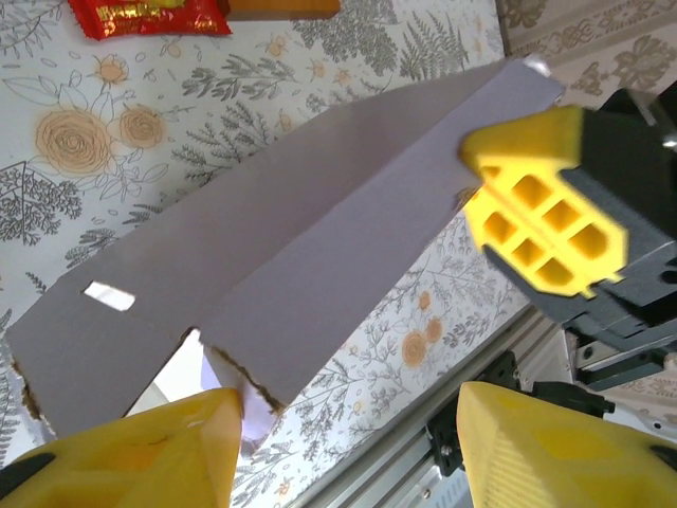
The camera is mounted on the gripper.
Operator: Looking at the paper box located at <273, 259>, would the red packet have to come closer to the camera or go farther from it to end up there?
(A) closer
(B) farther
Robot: A
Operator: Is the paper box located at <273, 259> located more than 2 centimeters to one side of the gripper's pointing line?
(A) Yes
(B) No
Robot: A
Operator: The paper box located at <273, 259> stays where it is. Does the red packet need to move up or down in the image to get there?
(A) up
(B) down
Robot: B
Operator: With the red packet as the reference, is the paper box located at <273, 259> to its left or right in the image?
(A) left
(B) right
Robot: B
